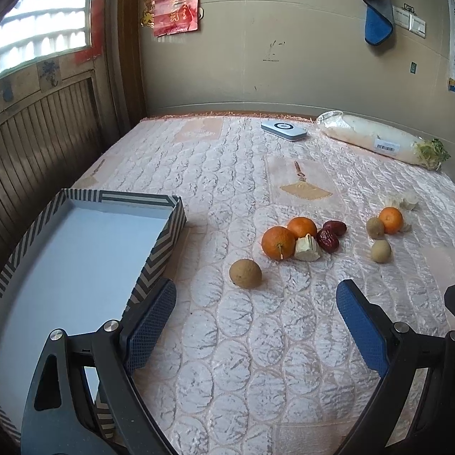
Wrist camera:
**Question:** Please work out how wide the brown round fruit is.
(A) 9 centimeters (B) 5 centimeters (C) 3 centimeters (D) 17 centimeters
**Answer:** (C) 3 centimeters

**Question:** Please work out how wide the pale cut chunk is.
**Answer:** 3 centimeters

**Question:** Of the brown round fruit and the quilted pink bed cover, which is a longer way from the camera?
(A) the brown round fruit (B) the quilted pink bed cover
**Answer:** (A) the brown round fruit

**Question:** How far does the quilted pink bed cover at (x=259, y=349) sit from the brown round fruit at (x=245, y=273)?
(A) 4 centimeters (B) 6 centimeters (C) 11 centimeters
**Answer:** (B) 6 centimeters

